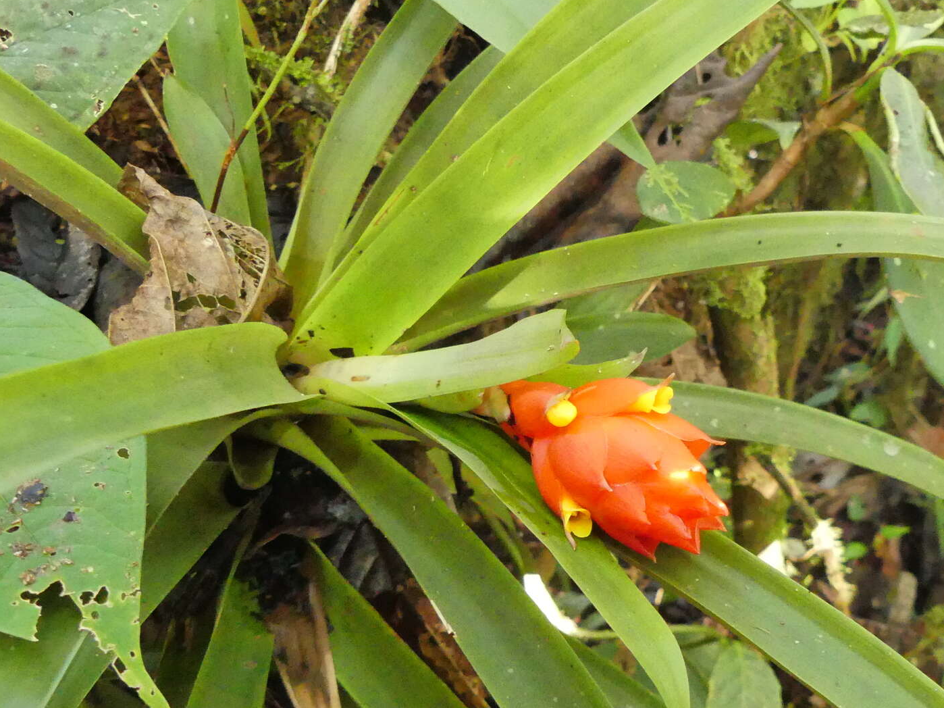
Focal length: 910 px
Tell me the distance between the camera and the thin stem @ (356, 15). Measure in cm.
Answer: Close to 41.7 cm.
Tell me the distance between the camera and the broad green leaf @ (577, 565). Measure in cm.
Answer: Close to 27.6 cm.
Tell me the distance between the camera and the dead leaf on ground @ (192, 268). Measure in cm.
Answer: Close to 32.2 cm.
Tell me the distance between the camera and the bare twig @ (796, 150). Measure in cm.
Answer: Close to 49.5 cm.
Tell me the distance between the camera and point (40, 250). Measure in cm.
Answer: Close to 38.9 cm.
